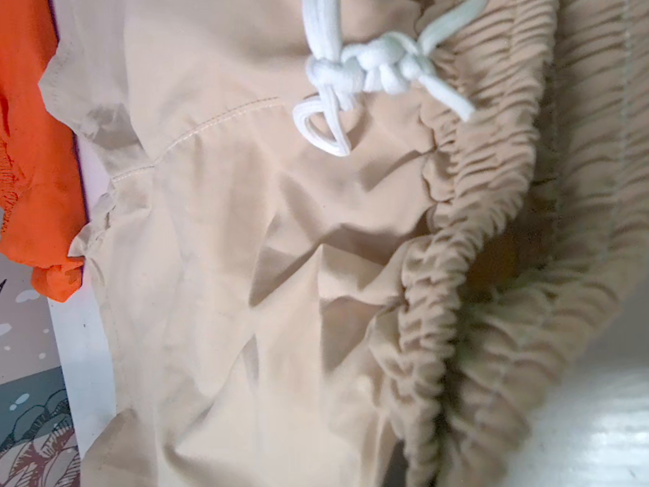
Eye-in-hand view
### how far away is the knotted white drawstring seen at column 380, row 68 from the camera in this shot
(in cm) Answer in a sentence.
Seen from the camera, the knotted white drawstring seen at column 380, row 68 lies at a depth of 11.4 cm.

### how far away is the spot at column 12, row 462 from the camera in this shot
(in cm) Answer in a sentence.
Seen from the camera, the spot at column 12, row 462 lies at a depth of 73.6 cm.

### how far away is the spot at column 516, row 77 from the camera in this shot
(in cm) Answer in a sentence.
Seen from the camera, the spot at column 516, row 77 lies at a depth of 9.2 cm.

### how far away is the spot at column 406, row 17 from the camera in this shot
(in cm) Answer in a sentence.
Seen from the camera, the spot at column 406, row 17 lies at a depth of 11.4 cm.

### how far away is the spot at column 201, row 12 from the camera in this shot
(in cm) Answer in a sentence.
Seen from the camera, the spot at column 201, row 12 lies at a depth of 18.1 cm.

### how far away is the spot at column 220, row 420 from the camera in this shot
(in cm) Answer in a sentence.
Seen from the camera, the spot at column 220, row 420 lies at a depth of 25.9 cm.

